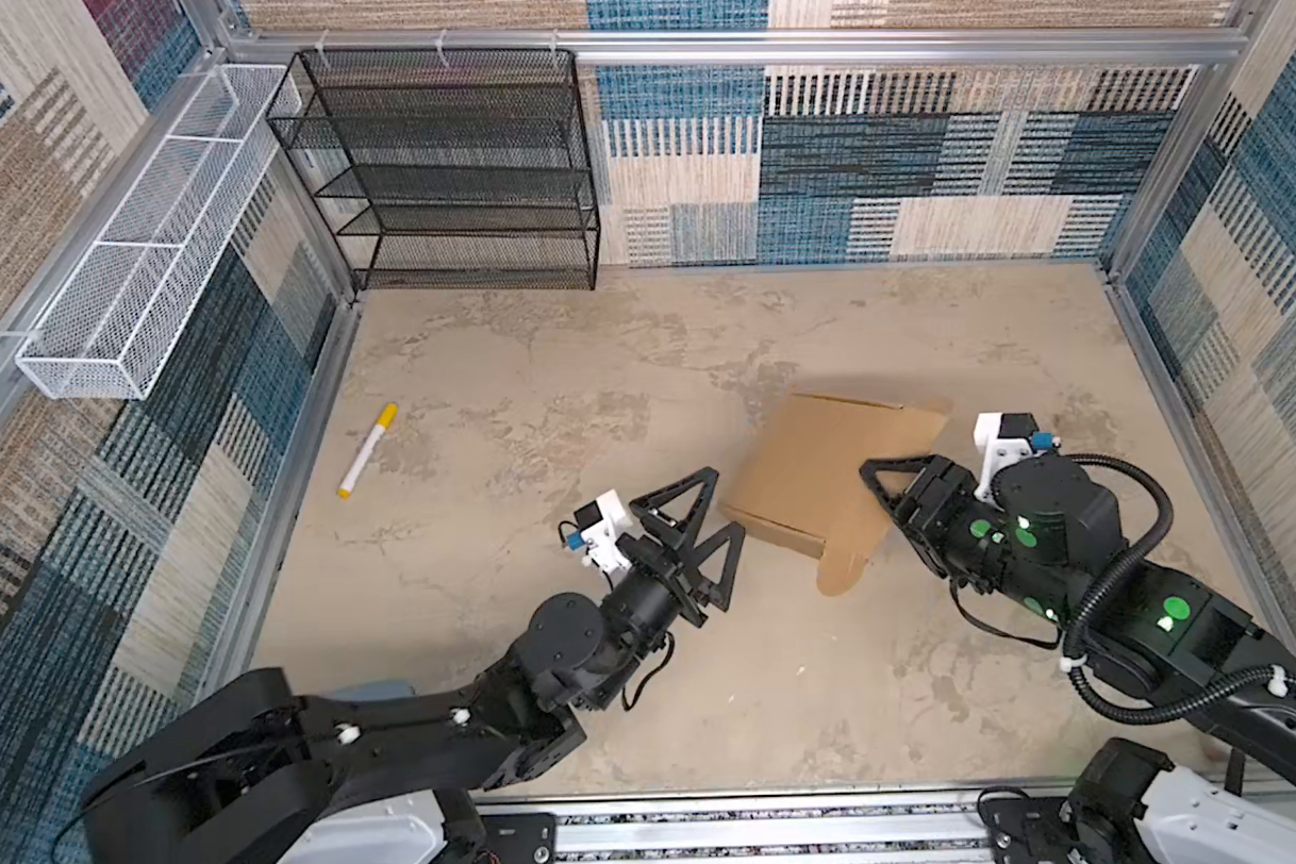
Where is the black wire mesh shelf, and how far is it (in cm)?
(436, 167), 112.6 cm
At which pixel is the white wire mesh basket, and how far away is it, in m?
(117, 320), 0.718 m
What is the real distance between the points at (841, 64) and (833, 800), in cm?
84.5
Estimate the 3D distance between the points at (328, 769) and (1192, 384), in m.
1.122
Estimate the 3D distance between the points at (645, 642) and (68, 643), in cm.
52.0
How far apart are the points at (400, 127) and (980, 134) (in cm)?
78.4
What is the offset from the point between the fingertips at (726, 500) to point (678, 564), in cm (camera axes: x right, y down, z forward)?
-4.1, 3.6, -8.6
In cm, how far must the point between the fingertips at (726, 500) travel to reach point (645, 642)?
14.6
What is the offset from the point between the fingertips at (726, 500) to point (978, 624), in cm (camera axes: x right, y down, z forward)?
19.1, 7.2, -12.2
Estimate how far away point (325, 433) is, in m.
1.058
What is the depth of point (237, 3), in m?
0.929
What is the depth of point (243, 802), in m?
0.431
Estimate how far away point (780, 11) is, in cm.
96.8
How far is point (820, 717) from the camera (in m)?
0.832
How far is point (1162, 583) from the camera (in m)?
0.541
